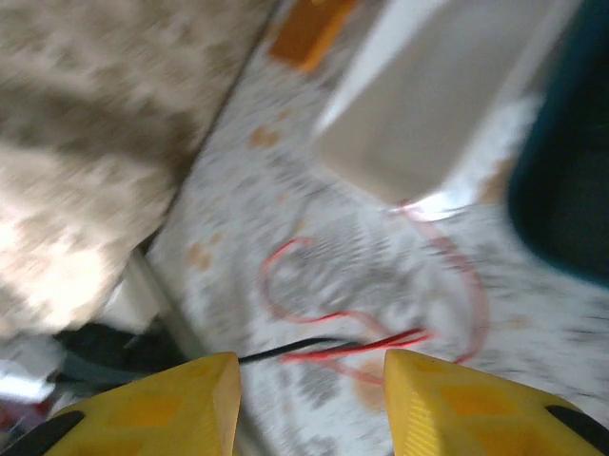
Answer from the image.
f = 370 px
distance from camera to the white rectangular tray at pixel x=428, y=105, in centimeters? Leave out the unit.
35.8

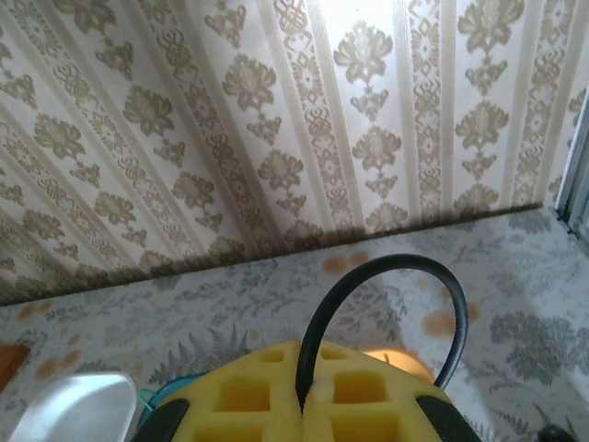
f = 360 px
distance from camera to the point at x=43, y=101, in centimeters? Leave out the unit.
45.8

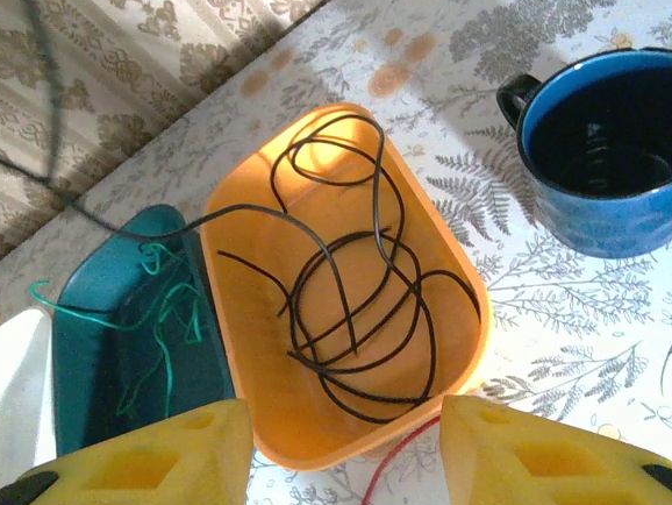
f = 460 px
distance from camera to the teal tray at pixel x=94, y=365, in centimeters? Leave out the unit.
41.4

